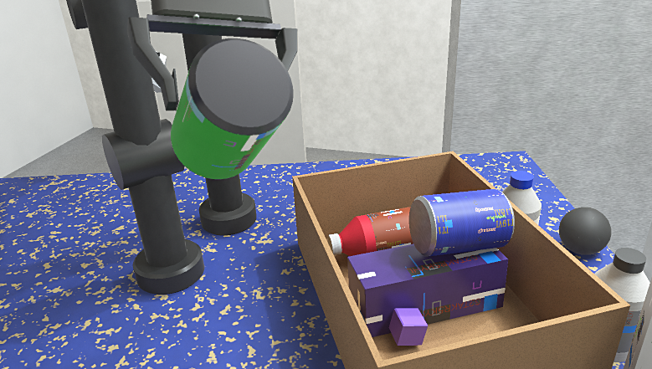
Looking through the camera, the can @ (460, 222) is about 615 millimetres away.
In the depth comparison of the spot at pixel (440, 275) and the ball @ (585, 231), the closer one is the spot at pixel (440, 275).
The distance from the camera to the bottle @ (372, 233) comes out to 745 millimetres.
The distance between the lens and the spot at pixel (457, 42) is 1570 millimetres.
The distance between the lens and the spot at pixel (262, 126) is 362 millimetres.
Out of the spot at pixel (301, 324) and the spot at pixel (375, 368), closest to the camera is the spot at pixel (375, 368).
